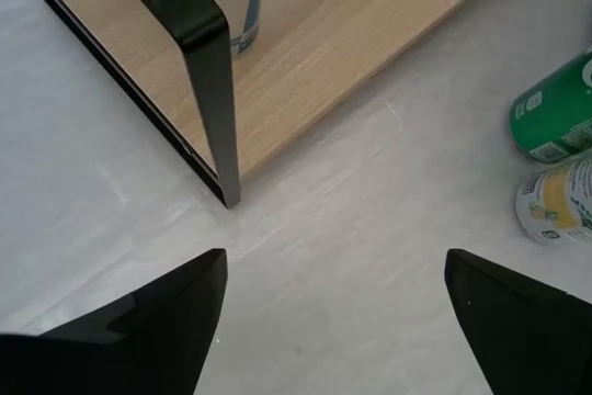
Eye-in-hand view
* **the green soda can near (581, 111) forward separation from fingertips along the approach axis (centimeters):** 13.2
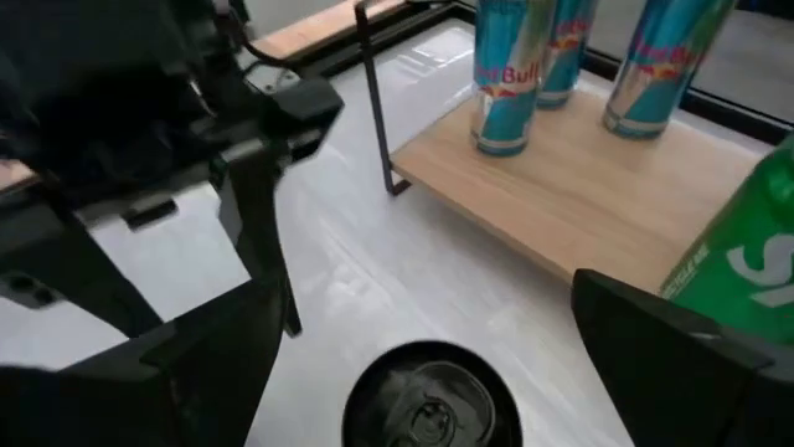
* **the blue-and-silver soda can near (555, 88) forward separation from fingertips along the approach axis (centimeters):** 29.1
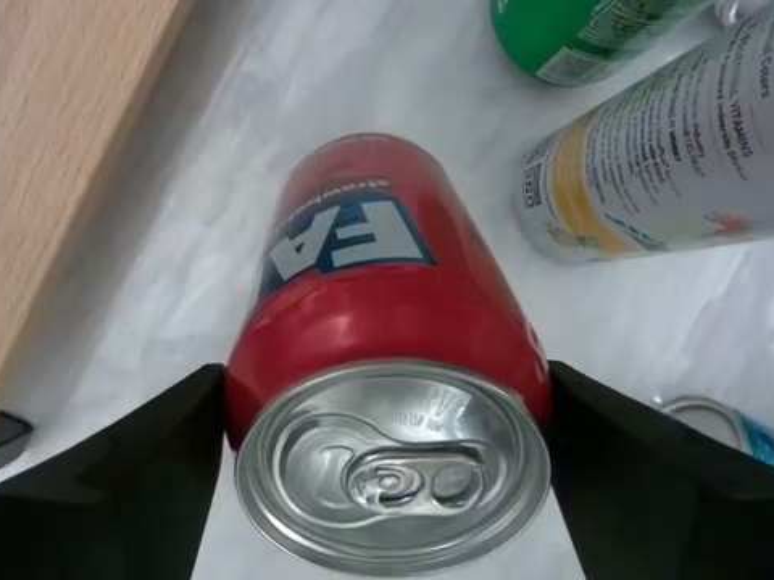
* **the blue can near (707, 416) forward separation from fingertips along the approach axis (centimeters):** 7.0
